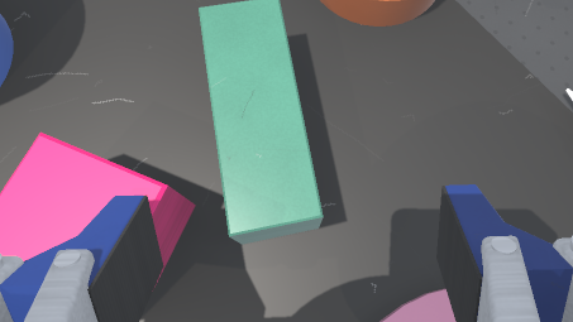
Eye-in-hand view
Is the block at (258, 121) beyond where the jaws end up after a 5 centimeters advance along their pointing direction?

No.

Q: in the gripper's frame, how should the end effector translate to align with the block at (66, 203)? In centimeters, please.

Left by 6.1 centimeters and up by 0.1 centimeters.

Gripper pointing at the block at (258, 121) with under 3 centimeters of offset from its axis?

Yes.

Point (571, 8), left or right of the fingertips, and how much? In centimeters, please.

Right by 11.4 centimeters.

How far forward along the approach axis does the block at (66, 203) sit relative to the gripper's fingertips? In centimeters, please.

About 0.8 centimeters.

